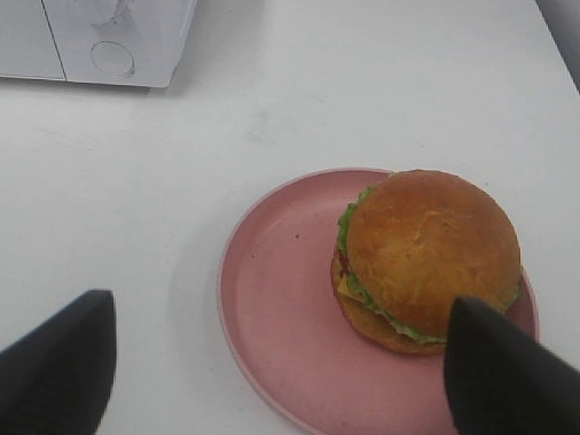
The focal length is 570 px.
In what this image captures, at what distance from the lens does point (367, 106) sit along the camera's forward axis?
531 mm

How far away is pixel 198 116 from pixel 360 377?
274mm

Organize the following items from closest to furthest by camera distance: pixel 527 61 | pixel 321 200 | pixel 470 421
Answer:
pixel 470 421 < pixel 321 200 < pixel 527 61

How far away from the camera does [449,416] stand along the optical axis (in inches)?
13.64

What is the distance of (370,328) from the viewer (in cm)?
35.7

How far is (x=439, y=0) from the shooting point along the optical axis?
65.0cm

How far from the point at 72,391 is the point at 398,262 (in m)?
0.244

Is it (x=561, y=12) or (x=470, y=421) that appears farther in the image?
(x=561, y=12)

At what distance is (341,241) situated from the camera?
0.365m

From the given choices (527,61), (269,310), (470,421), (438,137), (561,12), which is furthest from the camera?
(561,12)

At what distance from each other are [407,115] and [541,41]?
7.90 inches

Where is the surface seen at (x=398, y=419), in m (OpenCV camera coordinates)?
(0.064, 0.118, 0.347)

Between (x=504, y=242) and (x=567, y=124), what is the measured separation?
0.258m

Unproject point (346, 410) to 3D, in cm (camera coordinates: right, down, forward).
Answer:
(3.4, 11.4, 35.0)

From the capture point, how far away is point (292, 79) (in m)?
0.551

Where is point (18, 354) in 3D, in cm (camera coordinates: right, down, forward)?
(-4.0, 2.0, 8.7)

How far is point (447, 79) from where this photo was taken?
559mm

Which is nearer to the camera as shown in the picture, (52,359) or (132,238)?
(52,359)

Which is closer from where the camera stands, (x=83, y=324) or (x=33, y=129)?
(x=83, y=324)

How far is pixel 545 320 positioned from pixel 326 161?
0.669ft

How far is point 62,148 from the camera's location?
484 millimetres

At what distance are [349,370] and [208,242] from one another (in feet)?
0.456

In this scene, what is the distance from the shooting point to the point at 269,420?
1.147 feet
